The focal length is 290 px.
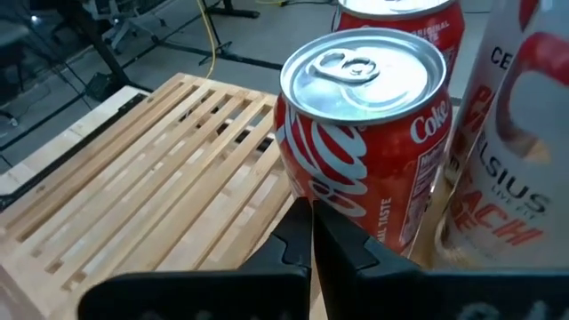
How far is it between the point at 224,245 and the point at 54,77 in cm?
352.4

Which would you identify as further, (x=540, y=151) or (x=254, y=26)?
(x=254, y=26)

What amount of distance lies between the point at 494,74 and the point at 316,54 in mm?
88

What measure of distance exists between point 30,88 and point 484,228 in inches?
146.46

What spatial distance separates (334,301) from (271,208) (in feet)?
0.475

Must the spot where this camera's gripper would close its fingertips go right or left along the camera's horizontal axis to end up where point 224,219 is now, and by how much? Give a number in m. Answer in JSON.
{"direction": "left", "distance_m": 0.060}

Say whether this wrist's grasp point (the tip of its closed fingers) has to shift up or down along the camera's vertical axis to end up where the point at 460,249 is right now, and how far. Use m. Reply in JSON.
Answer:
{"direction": "down", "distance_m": 0.022}

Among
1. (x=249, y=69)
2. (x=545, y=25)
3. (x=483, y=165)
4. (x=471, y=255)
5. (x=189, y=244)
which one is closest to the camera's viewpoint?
(x=545, y=25)

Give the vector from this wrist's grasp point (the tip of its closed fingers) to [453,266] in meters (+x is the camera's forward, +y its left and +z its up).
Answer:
(0.032, -0.070, -0.034)

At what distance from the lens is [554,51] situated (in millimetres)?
65

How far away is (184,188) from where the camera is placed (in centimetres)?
24.1

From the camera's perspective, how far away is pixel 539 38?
6.7 cm

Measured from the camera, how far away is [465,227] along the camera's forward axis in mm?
118

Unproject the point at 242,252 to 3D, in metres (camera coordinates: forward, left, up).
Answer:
(0.198, 0.033, -0.064)

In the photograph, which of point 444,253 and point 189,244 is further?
point 189,244

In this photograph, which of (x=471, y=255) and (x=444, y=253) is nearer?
(x=471, y=255)

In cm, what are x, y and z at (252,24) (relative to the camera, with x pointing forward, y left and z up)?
(280.1, 37.2, 132.1)

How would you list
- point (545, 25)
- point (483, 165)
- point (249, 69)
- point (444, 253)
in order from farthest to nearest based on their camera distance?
point (249, 69) → point (444, 253) → point (483, 165) → point (545, 25)

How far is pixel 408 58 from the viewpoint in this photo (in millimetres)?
98

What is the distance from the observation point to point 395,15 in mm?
120

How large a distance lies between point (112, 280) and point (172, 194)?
0.220 meters

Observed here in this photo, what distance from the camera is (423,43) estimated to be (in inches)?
3.93

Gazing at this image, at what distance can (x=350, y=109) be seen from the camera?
87 mm

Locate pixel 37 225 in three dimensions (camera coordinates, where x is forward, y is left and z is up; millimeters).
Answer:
(247, 219, -57)

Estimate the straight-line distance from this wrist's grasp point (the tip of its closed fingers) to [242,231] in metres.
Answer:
0.113

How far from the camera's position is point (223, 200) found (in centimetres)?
23.0

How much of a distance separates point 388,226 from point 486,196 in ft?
0.119
